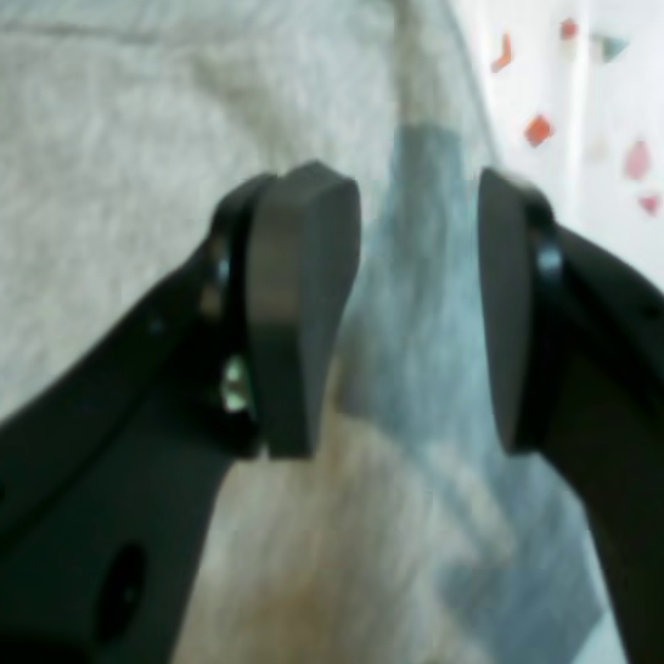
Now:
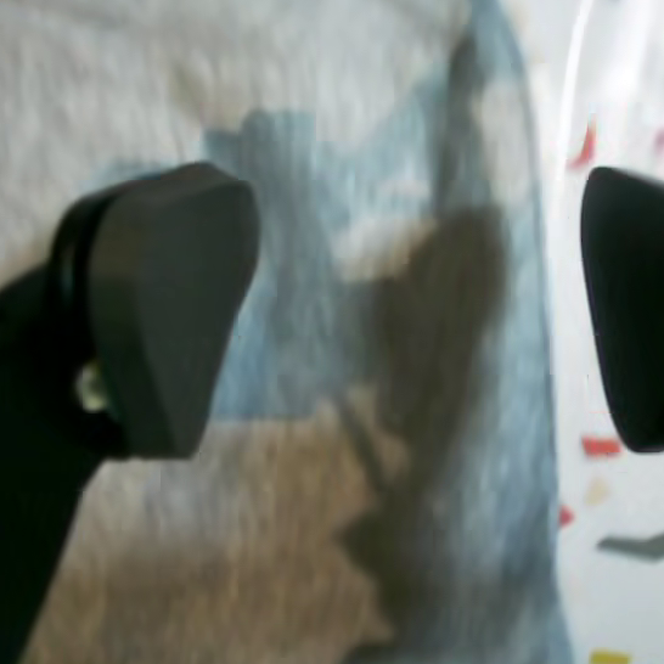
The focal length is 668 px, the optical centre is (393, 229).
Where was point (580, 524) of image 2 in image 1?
hidden
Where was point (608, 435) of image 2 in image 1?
hidden
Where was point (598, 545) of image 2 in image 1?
hidden
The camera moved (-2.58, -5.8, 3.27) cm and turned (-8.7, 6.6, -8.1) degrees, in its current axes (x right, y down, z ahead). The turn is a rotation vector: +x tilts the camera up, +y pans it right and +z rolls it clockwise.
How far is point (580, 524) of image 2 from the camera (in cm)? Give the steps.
Same point in image 1: hidden, so can't triangulate
Estimated depth ≈ 15.7 cm
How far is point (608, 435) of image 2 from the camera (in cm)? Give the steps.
Same point in image 1: hidden, so can't triangulate
Estimated depth ≈ 15.6 cm
